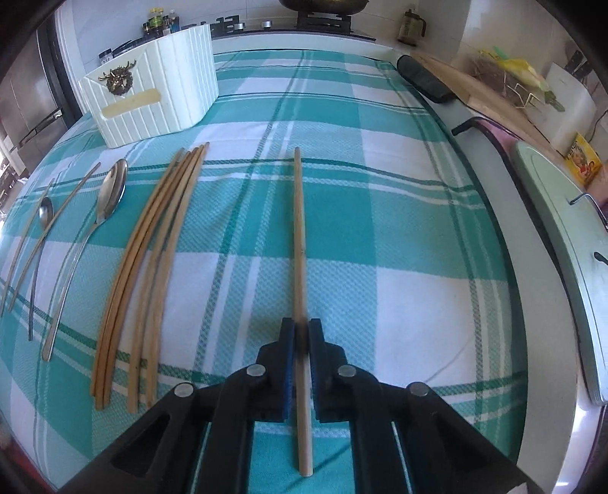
Need the farther of the spot at x=111, y=287 and the spot at x=392, y=72 from the camera.
=> the spot at x=392, y=72
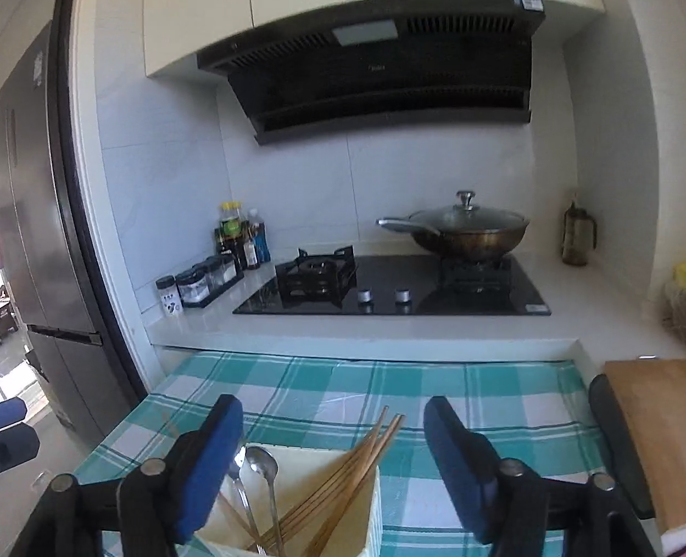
Need the farther of the spot at x=110, y=162 and the spot at x=332, y=507 from the camera.
=> the spot at x=110, y=162
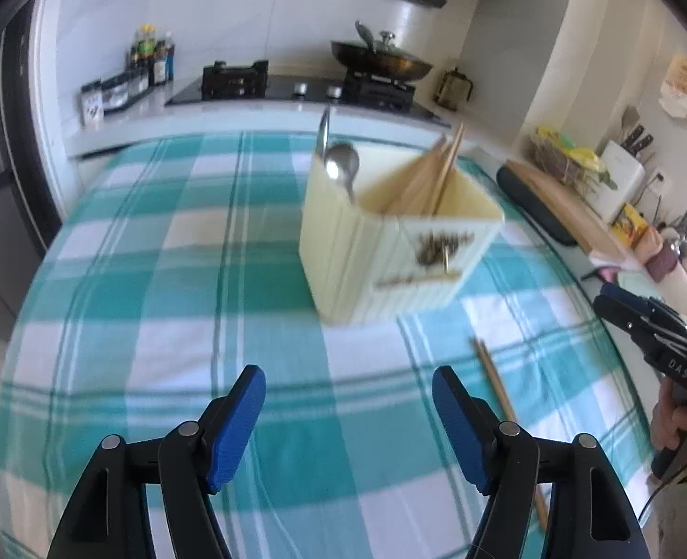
Need the farther of the spot at x=455, y=68 and the spot at x=353, y=428 from the camera.
=> the spot at x=455, y=68
